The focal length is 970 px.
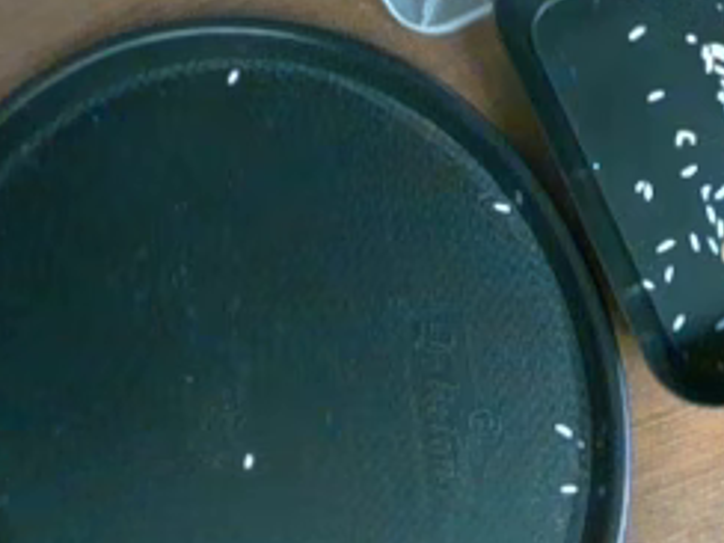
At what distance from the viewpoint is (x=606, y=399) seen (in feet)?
1.24

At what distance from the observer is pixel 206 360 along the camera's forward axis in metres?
0.45

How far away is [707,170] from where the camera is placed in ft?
1.24

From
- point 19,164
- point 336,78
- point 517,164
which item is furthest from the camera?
point 19,164

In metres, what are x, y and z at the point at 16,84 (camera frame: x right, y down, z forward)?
(-0.170, -0.093, 0.481)

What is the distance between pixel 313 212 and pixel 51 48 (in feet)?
0.53

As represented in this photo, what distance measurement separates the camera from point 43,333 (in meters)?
0.47

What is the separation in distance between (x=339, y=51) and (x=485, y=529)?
0.691 feet

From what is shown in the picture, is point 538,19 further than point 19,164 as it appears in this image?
No

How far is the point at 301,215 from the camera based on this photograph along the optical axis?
1.413 feet

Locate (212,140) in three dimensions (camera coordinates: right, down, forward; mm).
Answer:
(-68, -60, 444)

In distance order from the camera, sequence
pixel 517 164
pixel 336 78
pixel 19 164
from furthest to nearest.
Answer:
pixel 19 164 → pixel 336 78 → pixel 517 164

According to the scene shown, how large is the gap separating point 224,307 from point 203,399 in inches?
1.68

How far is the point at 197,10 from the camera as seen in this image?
451 millimetres

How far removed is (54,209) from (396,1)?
0.19 m

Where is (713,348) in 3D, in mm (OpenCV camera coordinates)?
(141, 31, 379)

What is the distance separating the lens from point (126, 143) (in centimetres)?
45.7

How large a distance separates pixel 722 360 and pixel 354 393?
6.08 inches

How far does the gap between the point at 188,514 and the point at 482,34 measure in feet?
0.83

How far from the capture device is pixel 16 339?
47.8 cm

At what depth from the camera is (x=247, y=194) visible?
1.440ft

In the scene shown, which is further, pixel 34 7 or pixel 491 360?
pixel 34 7
